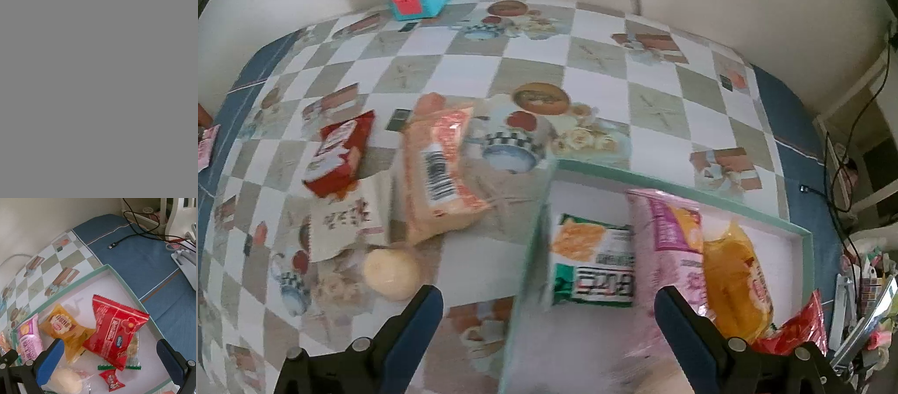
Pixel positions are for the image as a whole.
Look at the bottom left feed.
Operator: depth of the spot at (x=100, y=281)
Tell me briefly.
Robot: It's 228 mm away.
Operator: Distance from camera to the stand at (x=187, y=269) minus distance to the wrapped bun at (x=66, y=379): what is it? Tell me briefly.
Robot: Around 60 mm deeper.
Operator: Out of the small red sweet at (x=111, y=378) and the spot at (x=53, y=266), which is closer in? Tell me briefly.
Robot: The small red sweet at (x=111, y=378), I think.
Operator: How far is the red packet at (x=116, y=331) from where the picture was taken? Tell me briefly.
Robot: Depth: 115 mm.
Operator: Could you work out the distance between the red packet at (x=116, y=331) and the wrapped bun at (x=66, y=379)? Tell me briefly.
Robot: Roughly 111 mm.
